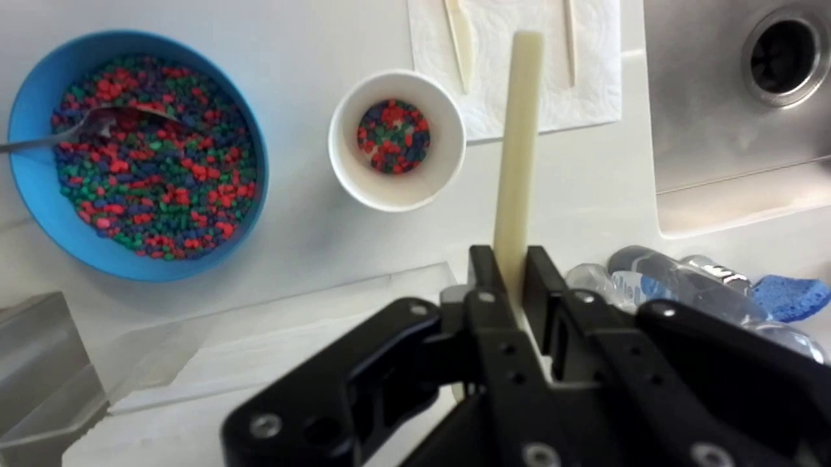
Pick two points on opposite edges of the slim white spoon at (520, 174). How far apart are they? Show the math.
Real size ≈ 1.0 cm
Opposite edges: (500, 173), (532, 176)
Size in pixels = √((532 - 500)² + (176 - 173)²) = 32 px
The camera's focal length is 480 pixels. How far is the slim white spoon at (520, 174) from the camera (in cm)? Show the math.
Distance = focal length × real size / size in pixels = 480 × 1.0 / 32 = 15.0 cm
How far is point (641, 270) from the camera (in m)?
0.415
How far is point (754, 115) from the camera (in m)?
0.623
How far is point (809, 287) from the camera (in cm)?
43.4
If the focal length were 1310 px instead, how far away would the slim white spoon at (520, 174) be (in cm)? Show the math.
Distance = focal length × real size / size in pixels = 1310 × 1.0 / 32 = 40.9 cm
